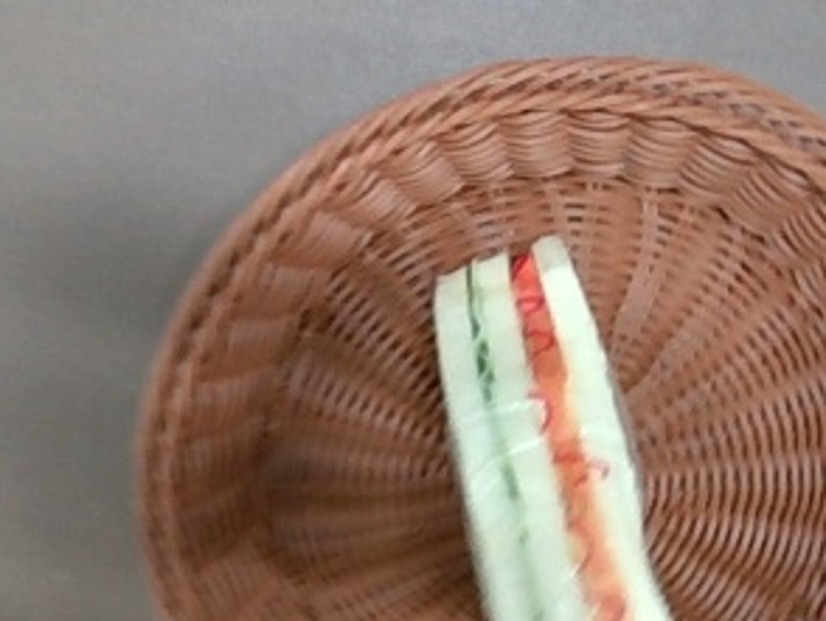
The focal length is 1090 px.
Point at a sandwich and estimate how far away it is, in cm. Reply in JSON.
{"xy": [554, 501], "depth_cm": 31.8}
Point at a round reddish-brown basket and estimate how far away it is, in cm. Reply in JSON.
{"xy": [287, 400], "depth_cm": 40.2}
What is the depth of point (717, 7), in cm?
36.9
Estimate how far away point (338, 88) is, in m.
0.38
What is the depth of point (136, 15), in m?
0.38
